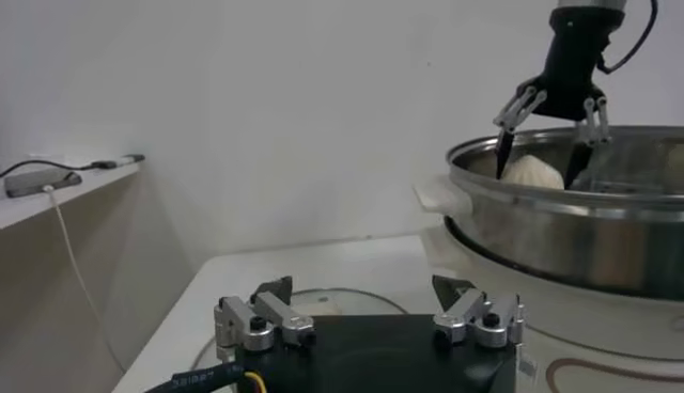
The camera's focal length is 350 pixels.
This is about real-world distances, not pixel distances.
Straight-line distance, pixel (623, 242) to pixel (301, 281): 0.455 meters.
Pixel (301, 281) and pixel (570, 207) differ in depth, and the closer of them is pixel (570, 207).
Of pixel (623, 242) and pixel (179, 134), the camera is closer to pixel (623, 242).
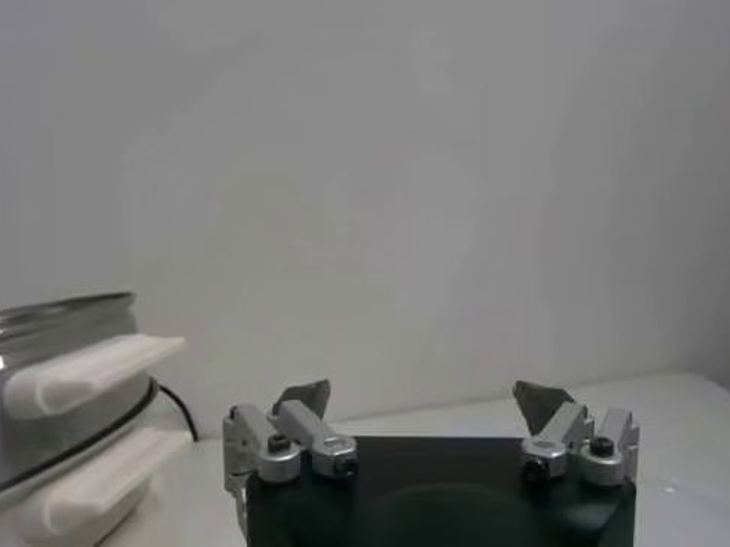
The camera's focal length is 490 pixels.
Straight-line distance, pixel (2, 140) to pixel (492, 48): 0.616 meters.
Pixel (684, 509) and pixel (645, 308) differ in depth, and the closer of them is pixel (684, 509).
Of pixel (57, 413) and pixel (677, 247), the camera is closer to pixel (57, 413).
